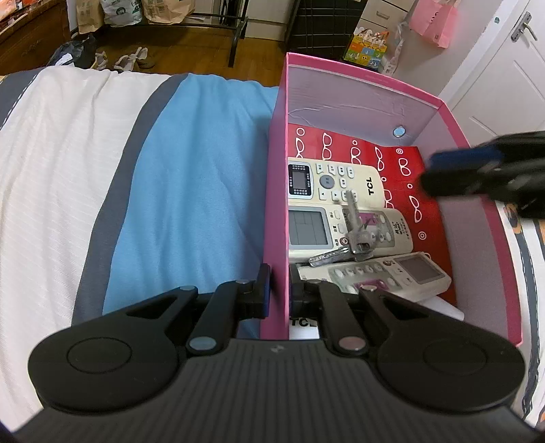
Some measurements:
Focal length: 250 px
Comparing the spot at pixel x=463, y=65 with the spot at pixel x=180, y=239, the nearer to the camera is the spot at pixel x=180, y=239.
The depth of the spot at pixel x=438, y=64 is 97 cm.
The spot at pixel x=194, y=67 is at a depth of 98 cm.
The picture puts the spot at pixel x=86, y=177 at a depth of 21 cm.
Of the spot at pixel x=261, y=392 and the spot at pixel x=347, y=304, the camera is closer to the spot at pixel x=261, y=392.
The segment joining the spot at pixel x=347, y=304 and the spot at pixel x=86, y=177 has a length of 27 cm.
